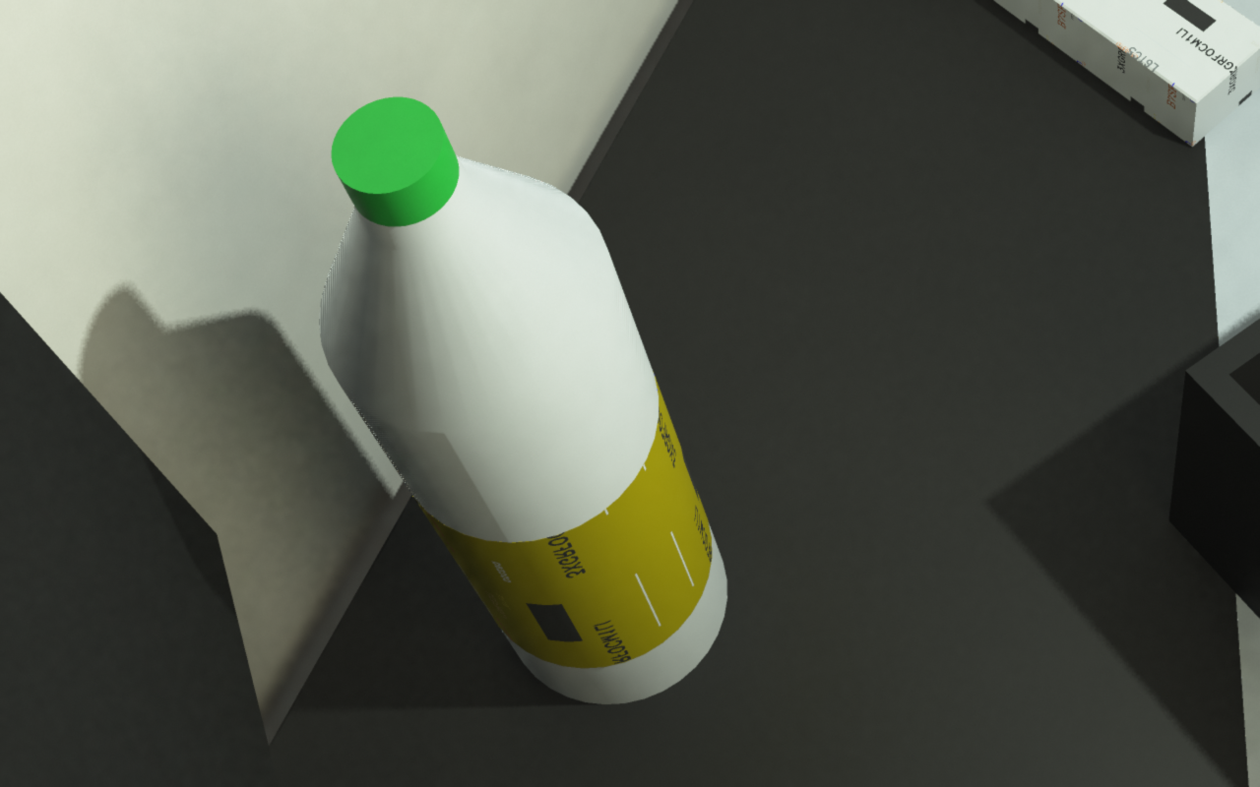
From the lens, the bottle near (519, 407) is about twenty-three inches away.
From the lens, point (555, 215) is about twenty-three inches away.
From the lens, point (181, 545) is about twenty-six inches away.
From the lens, point (505, 530) is about twenty-five inches away.
From the lens, point (340, 137) is about twenty-one inches away.
